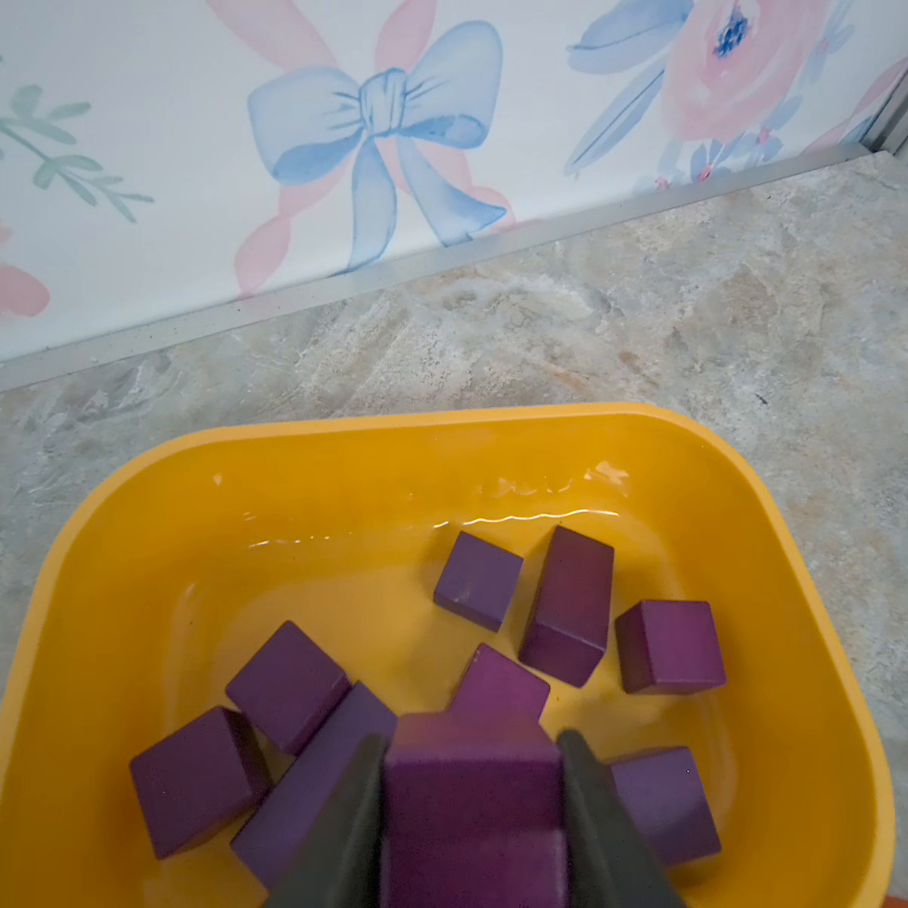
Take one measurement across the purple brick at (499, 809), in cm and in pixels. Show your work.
Real size ≈ 2.6 cm
Edge pixels: (384, 809), (563, 809)
Size in the image = 563 - 384 = 179 px
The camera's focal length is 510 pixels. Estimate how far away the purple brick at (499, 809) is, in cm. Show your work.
Distance = focal length × real size / size in the image = 510 × 2.6 / 179 = 7.4 cm
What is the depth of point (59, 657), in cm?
14.8
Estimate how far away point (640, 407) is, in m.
0.203
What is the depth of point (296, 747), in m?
0.170
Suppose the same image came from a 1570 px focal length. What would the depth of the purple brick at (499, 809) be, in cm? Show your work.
Distance = focal length × real size / size in the image = 1570 × 2.6 / 179 = 22.8 cm
